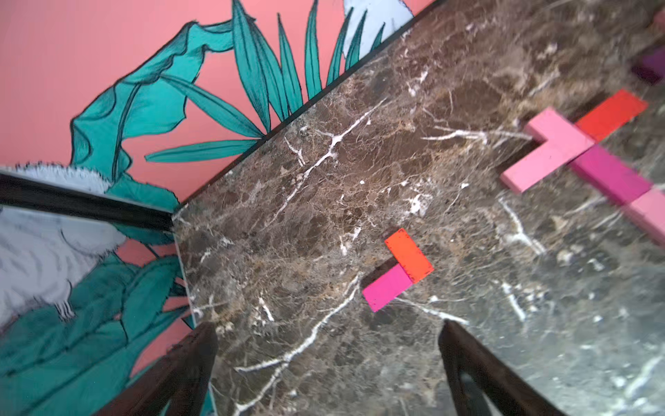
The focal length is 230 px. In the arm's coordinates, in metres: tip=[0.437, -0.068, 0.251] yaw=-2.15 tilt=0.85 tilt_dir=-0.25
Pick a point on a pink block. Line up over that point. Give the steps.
Pink block: pixel (393, 282)
Going straight down, the gripper lands at: (387, 299)
Gap right in the picture ≈ 0.009 m
Gap up in the picture ≈ 0.019 m
Picture right, in the arm's axes = (cos(yaw), sin(yaw)) = (cos(-2.15), sin(-2.15)) = (-0.547, -0.837)
Picture up, in the arm's axes = (-sin(yaw), cos(yaw)) = (0.837, -0.547)
Move = gap right × picture right + gap up × picture up = 0.009 × (-0.547, -0.837) + 0.019 × (0.837, -0.547) = (0.011, -0.018) m
Goal = tip + move = (0.437, -0.068) + (0.011, -0.018) = (0.448, -0.086) m
Length of the move = √(0.011² + (-0.018)²) = 0.021 m
Lined up already (within 0.02 m)? 0.021 ≥ 0.02, so no
